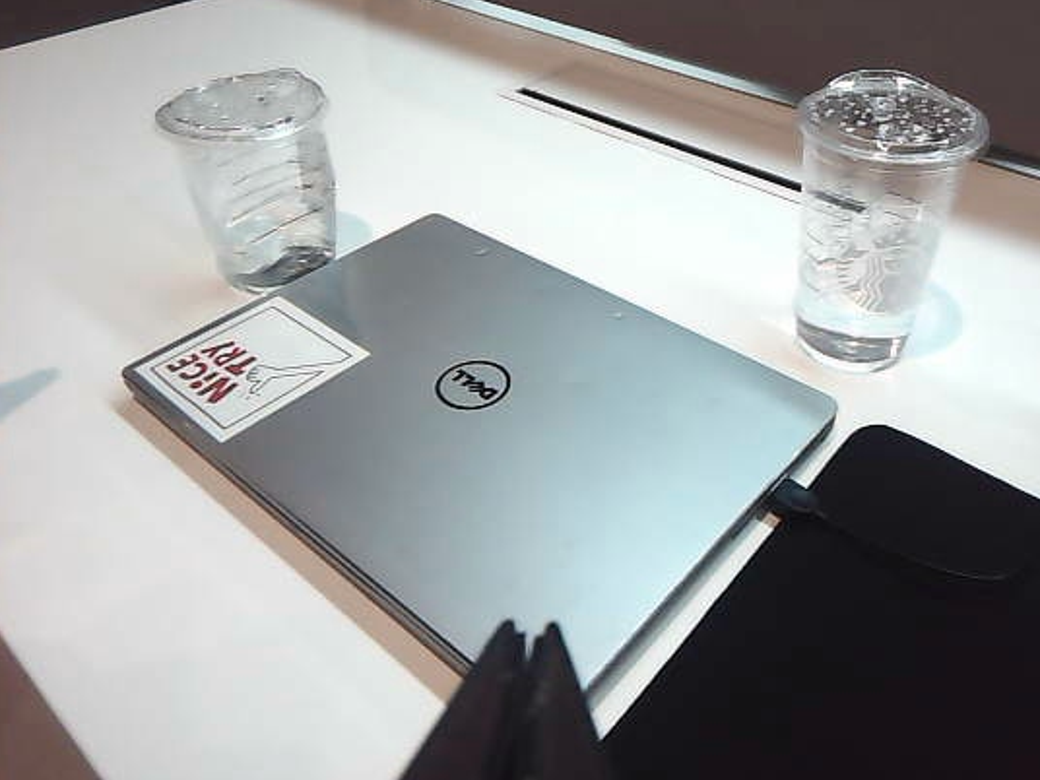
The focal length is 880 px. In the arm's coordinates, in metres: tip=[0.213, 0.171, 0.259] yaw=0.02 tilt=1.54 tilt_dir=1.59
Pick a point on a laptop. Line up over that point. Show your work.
Laptop: at (495, 437)
Spot straight below the gripper: below the picture
Error right in the picture: about -0.052 m
Error up in the picture: about 0.276 m
Picture right, in the arm's axes = (cos(yaw), sin(yaw)) = (cos(0.02), sin(0.02)) = (1.000, 0.020)
Picture up, in the arm's axes = (-sin(yaw), cos(yaw)) = (-0.020, 1.000)
Move = error right * picture right + error up * picture up = -0.052 * (1.000, 0.020) + 0.276 * (-0.020, 1.000) = (-0.058, 0.275) m
Goal = tip + move = (0.213, 0.171) + (-0.058, 0.275) = (0.155, 0.446) m
Distance to move = sqrt((-0.058)^2 + 0.275^2) = 0.281 m
Lined up before moving (within 0.02 m)? 0.281 >= 0.02, so no
